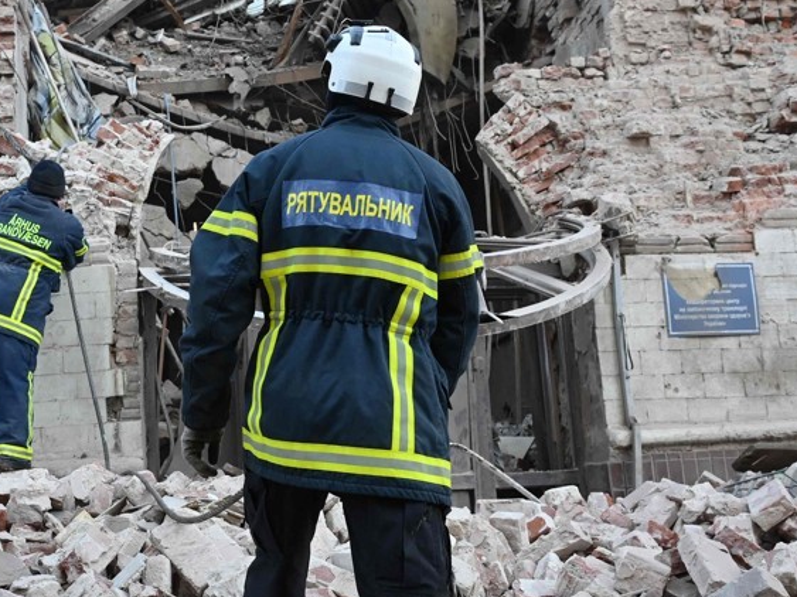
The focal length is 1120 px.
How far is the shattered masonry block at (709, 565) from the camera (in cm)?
372.3
